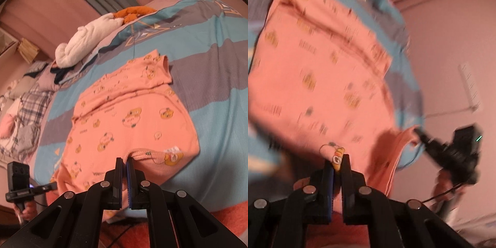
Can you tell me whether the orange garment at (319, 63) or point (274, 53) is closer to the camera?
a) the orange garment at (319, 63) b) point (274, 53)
b) point (274, 53)
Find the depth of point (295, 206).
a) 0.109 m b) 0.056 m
b) 0.056 m
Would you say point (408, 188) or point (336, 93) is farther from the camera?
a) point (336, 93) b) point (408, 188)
b) point (408, 188)
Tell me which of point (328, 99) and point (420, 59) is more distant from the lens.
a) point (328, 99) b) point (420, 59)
b) point (420, 59)
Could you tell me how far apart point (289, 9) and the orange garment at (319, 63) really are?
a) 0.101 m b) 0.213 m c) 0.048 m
a) 0.101 m
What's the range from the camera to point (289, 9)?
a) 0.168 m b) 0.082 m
a) 0.168 m
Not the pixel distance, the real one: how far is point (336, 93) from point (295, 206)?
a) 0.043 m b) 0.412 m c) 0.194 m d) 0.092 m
c) 0.194 m
